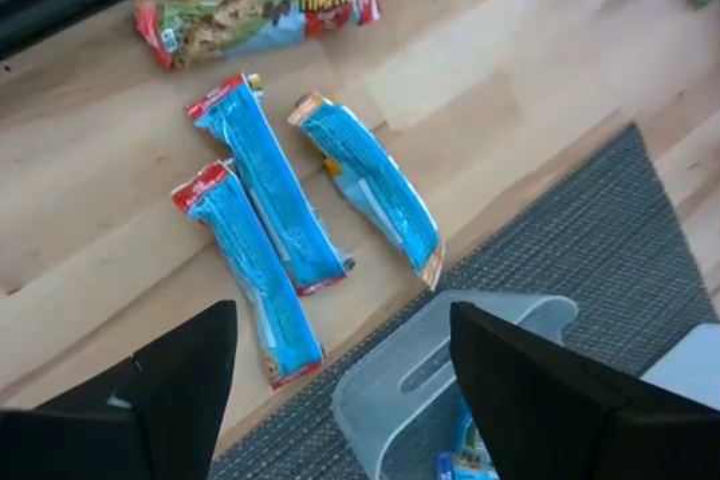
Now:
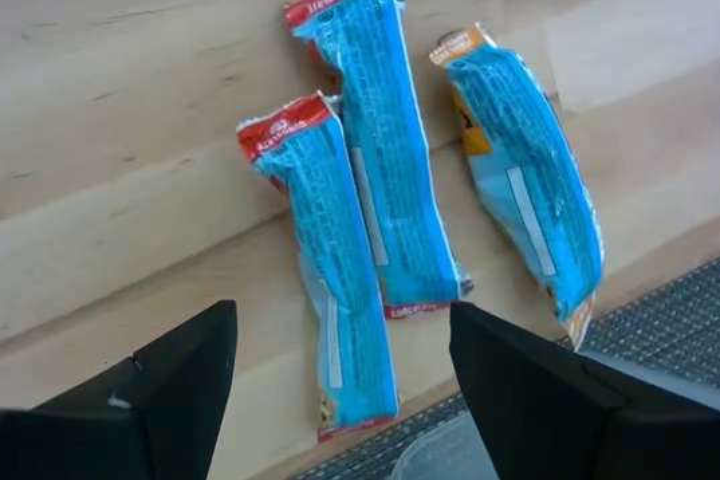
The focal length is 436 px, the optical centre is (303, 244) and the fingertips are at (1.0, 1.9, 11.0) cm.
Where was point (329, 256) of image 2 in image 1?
[246, 262]
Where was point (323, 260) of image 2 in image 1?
[243, 265]
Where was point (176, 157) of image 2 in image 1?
[134, 218]
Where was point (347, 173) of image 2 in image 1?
[248, 208]
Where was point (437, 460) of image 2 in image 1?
[361, 387]
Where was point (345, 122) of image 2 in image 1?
[240, 175]
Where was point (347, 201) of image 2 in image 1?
[252, 225]
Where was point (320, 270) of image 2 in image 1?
[243, 272]
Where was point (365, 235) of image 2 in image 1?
[269, 243]
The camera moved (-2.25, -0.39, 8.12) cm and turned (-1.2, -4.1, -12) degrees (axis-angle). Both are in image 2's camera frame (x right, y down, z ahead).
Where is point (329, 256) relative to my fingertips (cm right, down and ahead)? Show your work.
Same point in image 1: (246, 262)
Lens distortion: small
Corrected for the turn = (246, 262) rotated by (1.2, 4.1, 12) degrees = (276, 244)
Shift in x = 276 - 329 = -53 px
Pixels from centre = 276 - 303 = -27 px
Depth = (focal length · move right - pixels from centre · move ahead) / shift = (436 · (-2.25) - (-27) · 8.12) / (-53) = (-981 - (-219.24)) / (-53) = -761.76 / (-53) = 14.4 cm
Right of the camera = (x - centre x) · depth / focal length = (329 - 303) · 14.4 / 436 = 0.9 cm
Down from the camera = (y - centre y) · depth / focal length = (256 - 244) · 14.4 / 436 = 0.4 cm
From the fingertips = (right, down, depth) - fingertips = (0.9, 0.4, 14.4) - (1.0, 1.9, 11.0) = (-0.1, -1.5, 3.4) cm
Is that point where the fingertips would close? no
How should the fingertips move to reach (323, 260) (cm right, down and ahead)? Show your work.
Same point in image 1: (243, 265)
Lens distortion: small
Corrected for the turn = (243, 265) rotated by (1.2, 4.1, 12) degrees = (272, 246)
Shift in x = 272 - 323 = -51 px
Pixels from centre = 272 - 303 = -31 px
Depth = (focal length · move right - pixels from centre · move ahead) / shift = (436 · (-2.25) - (-31) · 8.12) / (-51) = (-981 - (-251.72)) / (-51) = -729.28 / (-51) = 14.3 cm
Right of the camera = (x - centre x) · depth / focal length = (323 - 303) · 14.3 / 436 = 0.7 cm
Down from the camera = (y - centre y) · depth / focal length = (260 - 244) · 14.3 / 436 = 0.5 cm
From the fingertips = (right, down, depth) - fingertips = (0.7, 0.5, 14.3) - (1.0, 1.9, 11.0) = (-0.3, -1.4, 3.3) cm
Is that point where the fingertips would close? no
